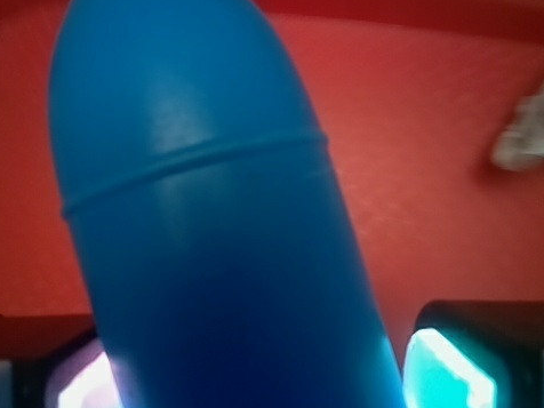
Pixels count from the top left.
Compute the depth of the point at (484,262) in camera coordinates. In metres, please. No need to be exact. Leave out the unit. 0.15
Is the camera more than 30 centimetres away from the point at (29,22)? No
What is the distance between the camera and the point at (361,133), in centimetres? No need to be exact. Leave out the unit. 16
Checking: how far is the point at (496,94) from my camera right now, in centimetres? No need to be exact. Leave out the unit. 16
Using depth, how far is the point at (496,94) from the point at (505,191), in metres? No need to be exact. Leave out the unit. 0.04
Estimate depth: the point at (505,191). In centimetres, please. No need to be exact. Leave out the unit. 16
